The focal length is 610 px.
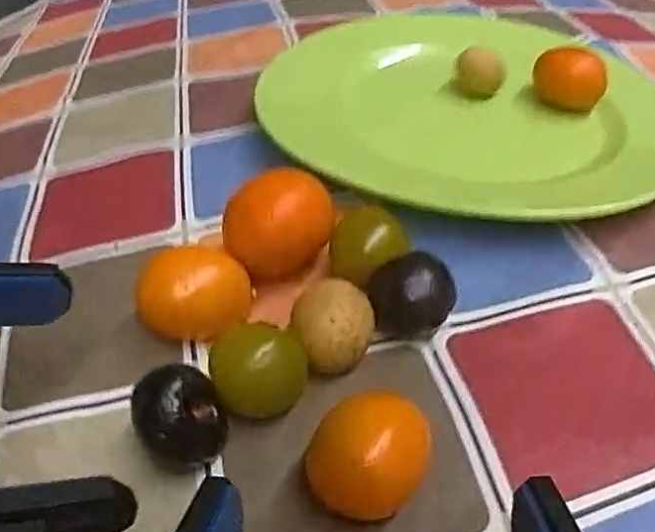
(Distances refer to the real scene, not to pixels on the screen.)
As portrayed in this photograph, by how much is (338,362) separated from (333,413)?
0.028 metres

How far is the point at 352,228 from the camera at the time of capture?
0.204 metres

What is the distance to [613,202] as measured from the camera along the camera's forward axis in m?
0.216

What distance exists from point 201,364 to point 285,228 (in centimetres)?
5.1

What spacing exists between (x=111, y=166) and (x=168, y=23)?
219 mm

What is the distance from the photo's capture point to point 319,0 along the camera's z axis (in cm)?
46.6

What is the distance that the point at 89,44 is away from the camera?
436 mm

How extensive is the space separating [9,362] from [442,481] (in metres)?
0.153

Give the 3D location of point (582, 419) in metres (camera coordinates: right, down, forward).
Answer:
(0.076, 0.045, 0.168)

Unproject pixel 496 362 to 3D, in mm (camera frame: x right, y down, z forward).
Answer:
(54, 30, 187)

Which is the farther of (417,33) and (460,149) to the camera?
(417,33)

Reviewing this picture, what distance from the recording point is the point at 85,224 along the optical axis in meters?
0.253

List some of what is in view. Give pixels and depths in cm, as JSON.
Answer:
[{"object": "lone orange", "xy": [368, 454], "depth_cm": 13.8}]

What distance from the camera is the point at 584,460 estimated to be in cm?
15.8

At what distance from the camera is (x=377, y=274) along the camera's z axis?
0.634ft

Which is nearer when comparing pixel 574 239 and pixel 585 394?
pixel 585 394

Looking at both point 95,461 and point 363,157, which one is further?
point 363,157

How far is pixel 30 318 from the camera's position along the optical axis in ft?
0.511
